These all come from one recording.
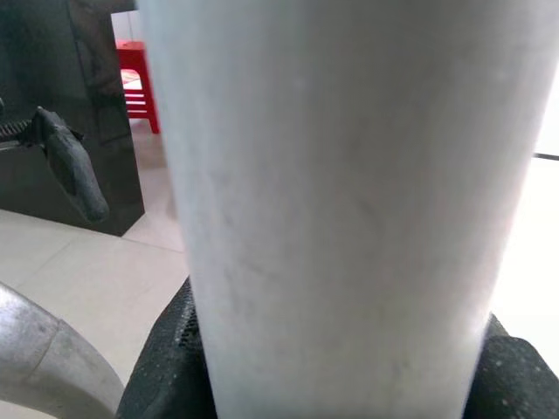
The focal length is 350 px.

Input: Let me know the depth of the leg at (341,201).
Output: about 4.4 cm
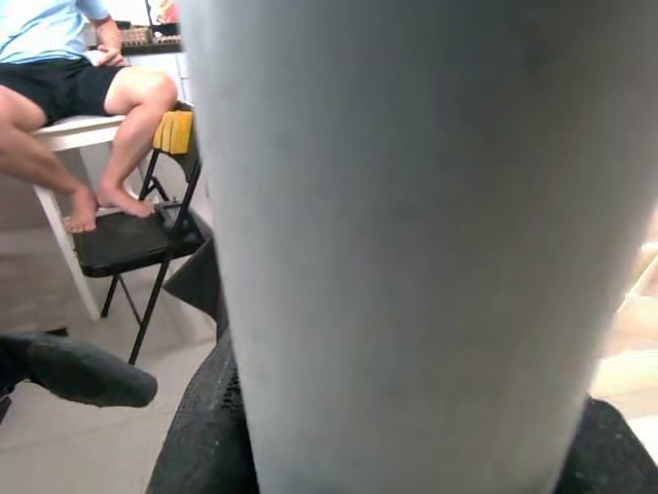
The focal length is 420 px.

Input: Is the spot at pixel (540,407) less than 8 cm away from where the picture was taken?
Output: yes
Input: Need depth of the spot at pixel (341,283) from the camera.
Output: about 5.0 cm
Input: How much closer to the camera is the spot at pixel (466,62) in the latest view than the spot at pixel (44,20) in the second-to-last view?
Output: 74.2 cm
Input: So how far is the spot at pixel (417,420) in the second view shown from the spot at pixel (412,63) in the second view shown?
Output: about 4.5 cm
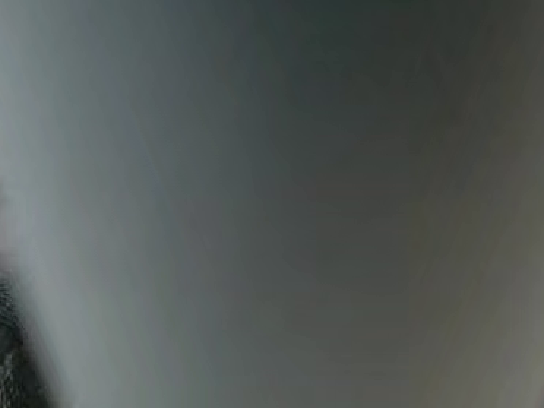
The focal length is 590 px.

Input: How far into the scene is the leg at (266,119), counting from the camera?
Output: about 4.6 cm
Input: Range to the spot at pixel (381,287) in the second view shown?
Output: about 5.0 cm
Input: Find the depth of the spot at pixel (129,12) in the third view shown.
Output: about 4.3 cm
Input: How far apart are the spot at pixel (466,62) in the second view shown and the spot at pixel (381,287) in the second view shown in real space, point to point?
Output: about 2.6 cm
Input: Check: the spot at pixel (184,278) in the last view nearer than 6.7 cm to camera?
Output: yes
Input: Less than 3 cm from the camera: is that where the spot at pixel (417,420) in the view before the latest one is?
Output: no
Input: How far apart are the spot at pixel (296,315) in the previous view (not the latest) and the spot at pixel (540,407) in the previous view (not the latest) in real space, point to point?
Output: about 3.7 cm
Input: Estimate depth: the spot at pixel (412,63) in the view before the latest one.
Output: about 4.0 cm
